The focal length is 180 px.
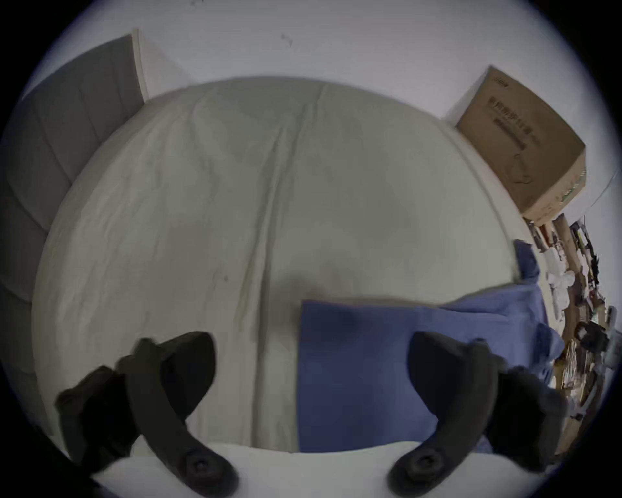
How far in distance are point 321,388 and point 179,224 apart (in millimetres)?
173

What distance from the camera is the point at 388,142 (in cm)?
24.3

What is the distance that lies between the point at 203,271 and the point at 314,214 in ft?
0.336

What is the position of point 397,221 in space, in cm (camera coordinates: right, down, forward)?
(8.6, -2.8, 17.1)

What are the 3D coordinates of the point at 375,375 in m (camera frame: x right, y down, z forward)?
(0.046, 0.090, 0.108)

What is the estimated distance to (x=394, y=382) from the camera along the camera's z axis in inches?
4.17

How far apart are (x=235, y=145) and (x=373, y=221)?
0.184 meters

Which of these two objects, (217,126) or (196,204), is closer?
(196,204)

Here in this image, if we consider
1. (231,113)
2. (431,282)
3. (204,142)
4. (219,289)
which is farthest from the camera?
(231,113)

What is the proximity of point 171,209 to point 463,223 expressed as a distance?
344 mm

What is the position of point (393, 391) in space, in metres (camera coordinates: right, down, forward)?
(0.062, 0.106, 0.103)

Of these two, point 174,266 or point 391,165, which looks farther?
point 391,165

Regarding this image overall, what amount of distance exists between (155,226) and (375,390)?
0.230 m

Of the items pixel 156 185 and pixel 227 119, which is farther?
pixel 227 119

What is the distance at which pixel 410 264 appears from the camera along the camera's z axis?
0.152 m

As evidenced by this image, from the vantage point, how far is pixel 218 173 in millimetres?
167

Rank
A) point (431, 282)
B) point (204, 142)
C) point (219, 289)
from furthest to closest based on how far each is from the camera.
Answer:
point (204, 142), point (431, 282), point (219, 289)

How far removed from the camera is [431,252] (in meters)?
0.162

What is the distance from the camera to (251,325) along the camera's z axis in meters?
0.113

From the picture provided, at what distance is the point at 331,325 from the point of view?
0.395 feet

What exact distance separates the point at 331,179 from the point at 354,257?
0.088 metres

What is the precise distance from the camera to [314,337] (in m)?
0.115

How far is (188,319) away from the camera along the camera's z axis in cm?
10.6
